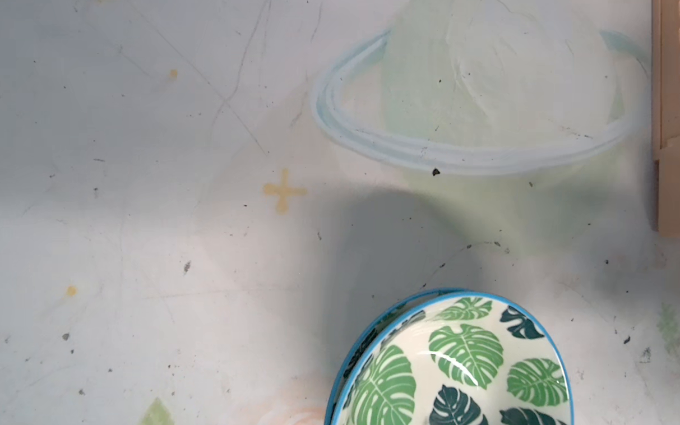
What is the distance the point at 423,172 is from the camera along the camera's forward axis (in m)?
0.236

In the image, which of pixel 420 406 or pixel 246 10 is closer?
pixel 420 406

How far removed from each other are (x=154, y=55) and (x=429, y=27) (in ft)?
0.538

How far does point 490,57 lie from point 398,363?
0.198 metres

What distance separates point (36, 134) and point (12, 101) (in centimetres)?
1.8

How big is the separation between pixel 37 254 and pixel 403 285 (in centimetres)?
18.7

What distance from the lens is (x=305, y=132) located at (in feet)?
0.737

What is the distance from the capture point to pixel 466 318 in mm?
184

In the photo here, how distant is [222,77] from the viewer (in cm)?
21.9

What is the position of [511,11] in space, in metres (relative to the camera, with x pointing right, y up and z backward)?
(0.123, 0.134, -0.257)

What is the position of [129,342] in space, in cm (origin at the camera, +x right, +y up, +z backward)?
(-10.4, -6.1, -20.2)

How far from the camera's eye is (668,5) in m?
0.268

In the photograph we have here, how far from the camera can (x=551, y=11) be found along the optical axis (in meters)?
0.264

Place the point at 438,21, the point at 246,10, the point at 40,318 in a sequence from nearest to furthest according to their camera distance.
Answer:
1. the point at 40,318
2. the point at 246,10
3. the point at 438,21

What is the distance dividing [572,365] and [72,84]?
0.339m

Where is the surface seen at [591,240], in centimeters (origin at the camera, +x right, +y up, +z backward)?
(18.5, -1.9, -25.6)

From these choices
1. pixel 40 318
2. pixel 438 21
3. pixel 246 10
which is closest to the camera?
pixel 40 318

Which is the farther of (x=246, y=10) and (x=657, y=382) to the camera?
(x=657, y=382)

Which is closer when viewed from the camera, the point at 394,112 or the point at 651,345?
the point at 394,112

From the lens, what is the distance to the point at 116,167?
0.207 meters

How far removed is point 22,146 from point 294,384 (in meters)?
0.175

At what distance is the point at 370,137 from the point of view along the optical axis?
23.2cm

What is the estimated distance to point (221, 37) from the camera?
221 millimetres
